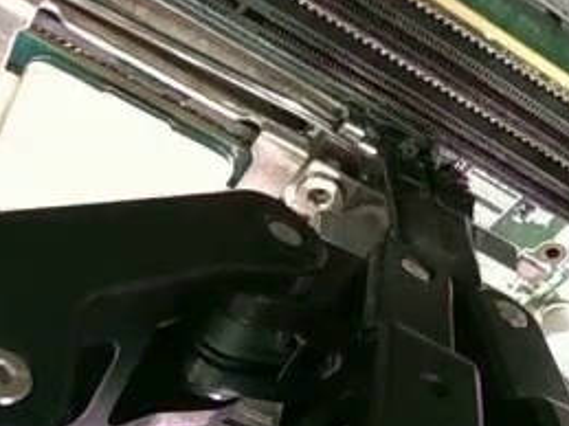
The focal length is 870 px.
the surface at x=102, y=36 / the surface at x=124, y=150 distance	0.021 m
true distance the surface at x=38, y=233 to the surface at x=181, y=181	0.066 m
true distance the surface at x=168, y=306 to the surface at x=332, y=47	0.058 m
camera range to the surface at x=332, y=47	0.137 m
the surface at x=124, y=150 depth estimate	0.154 m
